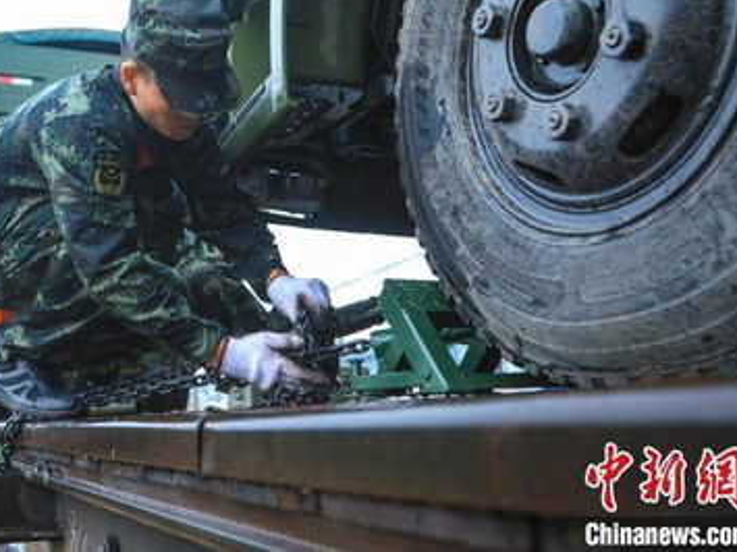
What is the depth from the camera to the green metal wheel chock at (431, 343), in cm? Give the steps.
Edge pixels: (349, 383), (545, 383)
Real size across the line of sight: about 35.6 cm
Apparent size = 545 - 349 = 196 px
Focal length: about 820 px
Depth = focal length * real size / apparent size = 820 * 35.6 / 196 = 148.9 cm
